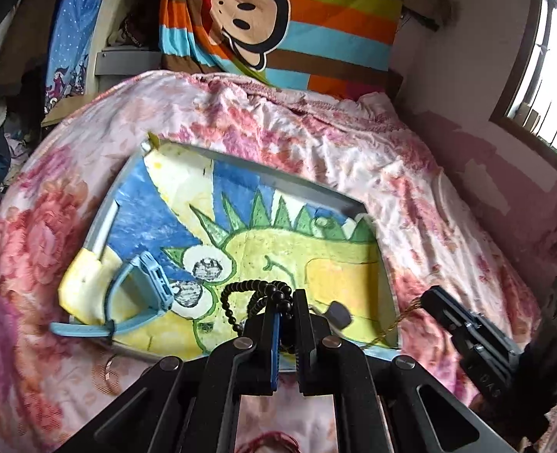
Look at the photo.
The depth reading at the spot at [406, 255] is 413 mm.
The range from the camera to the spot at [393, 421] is 49 mm.
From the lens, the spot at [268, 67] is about 1190 mm away.
